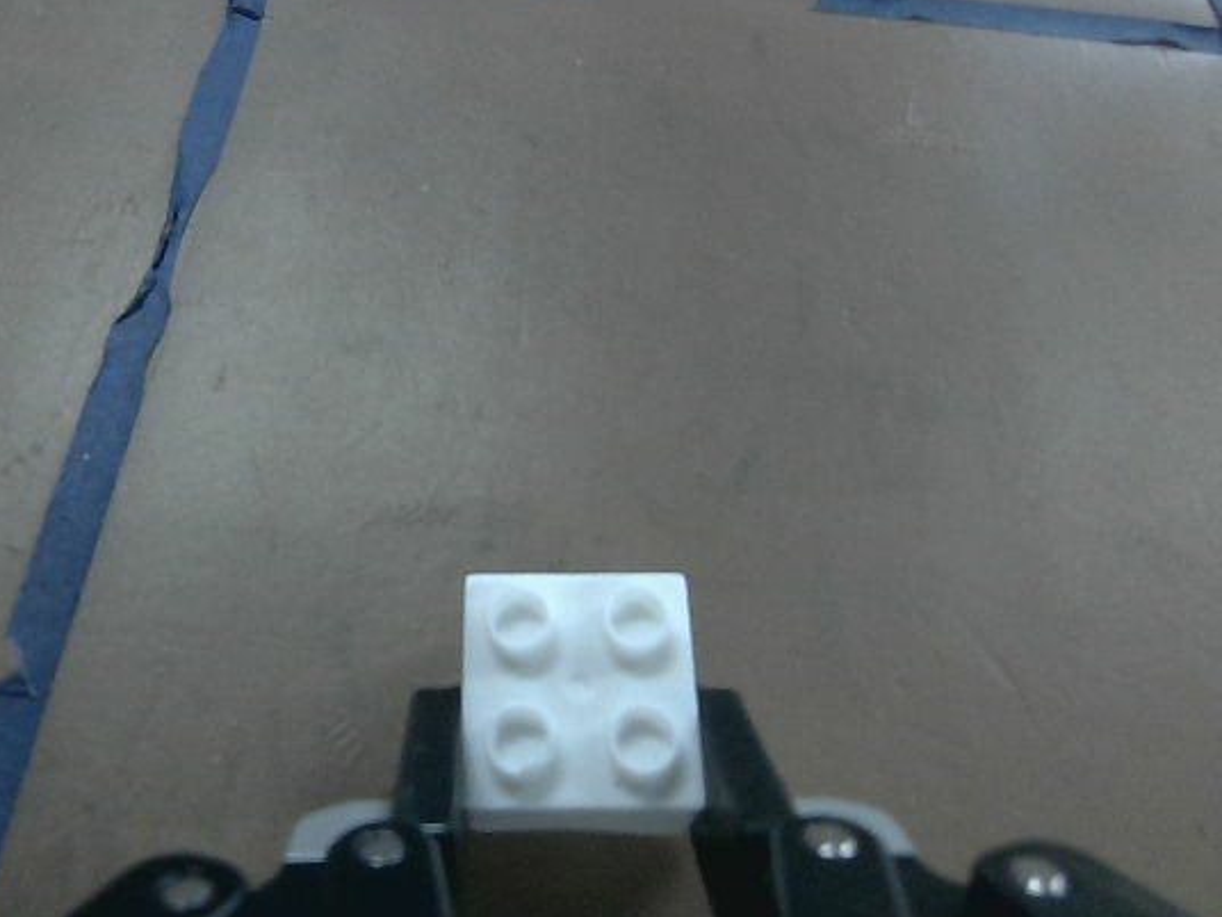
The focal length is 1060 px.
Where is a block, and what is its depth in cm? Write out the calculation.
Pixel: (580, 717)
Opposite edges: (582, 575), (582, 829)
Apparent size = 829 − 575 = 254 px
Actual size ≈ 3.3 cm
Distance from the camera = focal length × actual size / apparent size = 1060 × 3.3 / 254 = 13.8 cm
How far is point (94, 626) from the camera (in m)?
0.173
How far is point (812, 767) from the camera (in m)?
0.166
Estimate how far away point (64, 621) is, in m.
0.173
